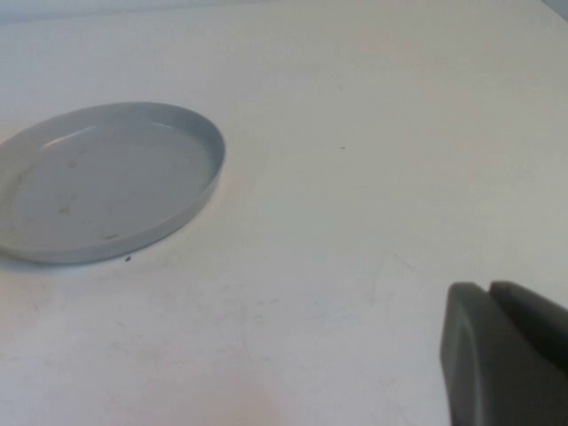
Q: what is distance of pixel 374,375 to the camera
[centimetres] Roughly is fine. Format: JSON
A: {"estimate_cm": 27}
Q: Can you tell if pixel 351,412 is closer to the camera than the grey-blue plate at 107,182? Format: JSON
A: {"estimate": true}
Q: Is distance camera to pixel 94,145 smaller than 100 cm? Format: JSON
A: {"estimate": true}
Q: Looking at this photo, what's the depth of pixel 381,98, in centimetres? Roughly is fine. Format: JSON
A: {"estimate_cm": 50}
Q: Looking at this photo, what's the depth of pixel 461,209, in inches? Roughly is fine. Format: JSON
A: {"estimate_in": 15}
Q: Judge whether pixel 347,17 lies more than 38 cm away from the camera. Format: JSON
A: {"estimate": true}
